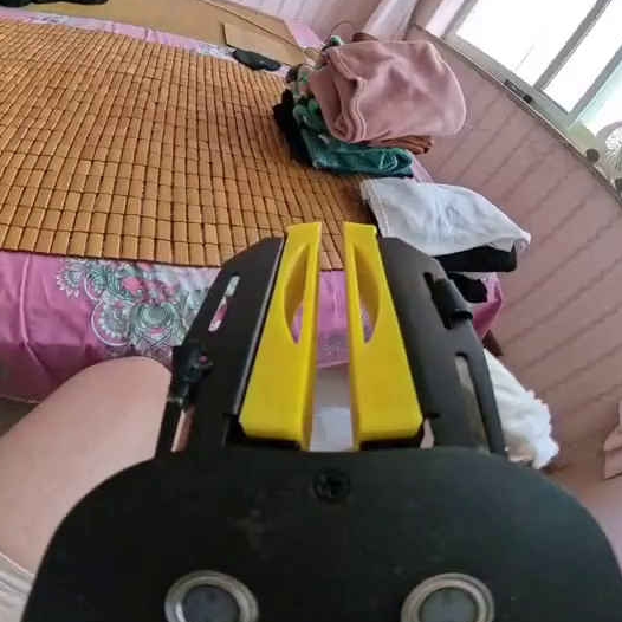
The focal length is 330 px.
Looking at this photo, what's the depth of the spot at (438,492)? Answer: It's roughly 0.050 metres from the lens.
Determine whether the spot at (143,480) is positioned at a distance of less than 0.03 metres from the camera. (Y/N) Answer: N
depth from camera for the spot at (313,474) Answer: Approximately 0.054 metres.
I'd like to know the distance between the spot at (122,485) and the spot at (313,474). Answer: Close to 0.034 metres.
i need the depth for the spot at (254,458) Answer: Around 0.057 metres.
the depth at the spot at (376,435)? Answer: Roughly 0.065 metres from the viewpoint.
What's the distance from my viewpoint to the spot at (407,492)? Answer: Looks like 0.051 metres.
